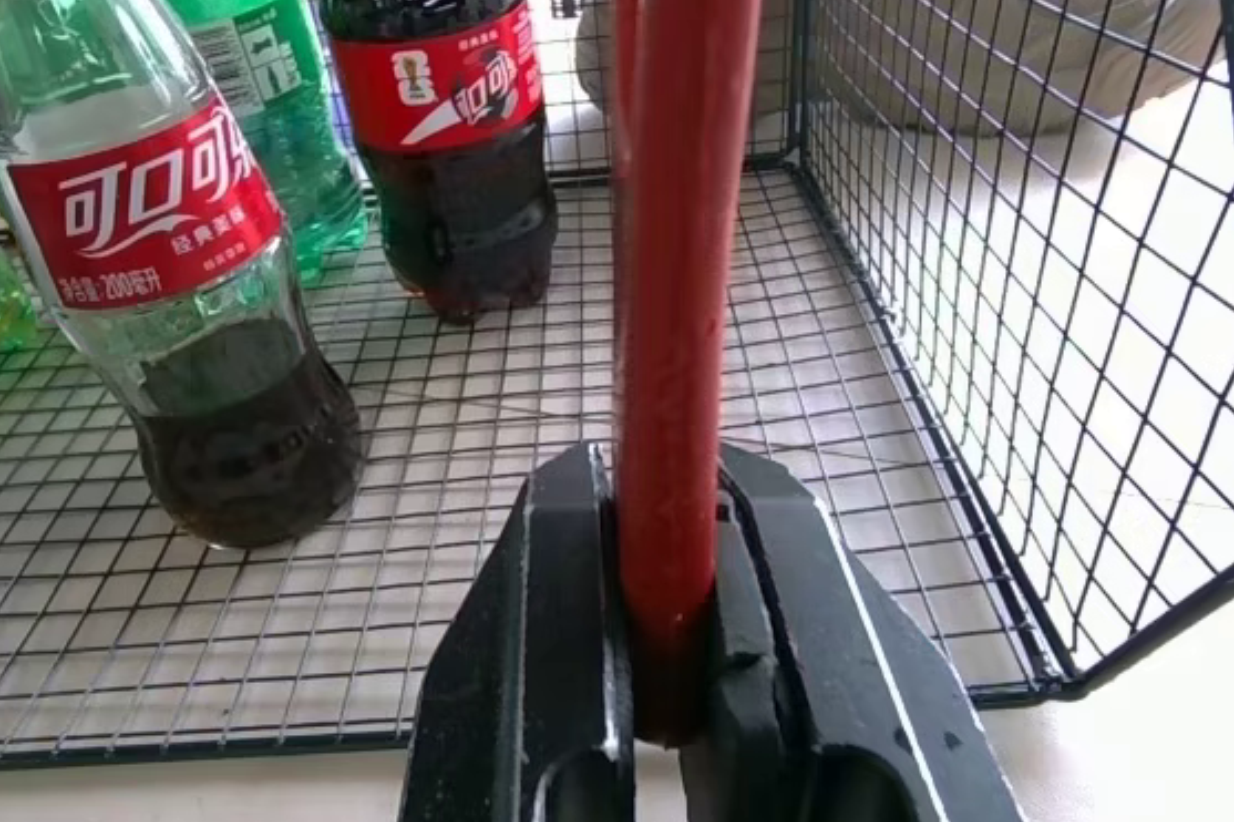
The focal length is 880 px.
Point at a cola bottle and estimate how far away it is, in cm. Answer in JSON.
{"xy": [426, 23], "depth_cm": 24.2}
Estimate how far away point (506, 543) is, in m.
0.072
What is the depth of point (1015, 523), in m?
0.211
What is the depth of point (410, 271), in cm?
29.6
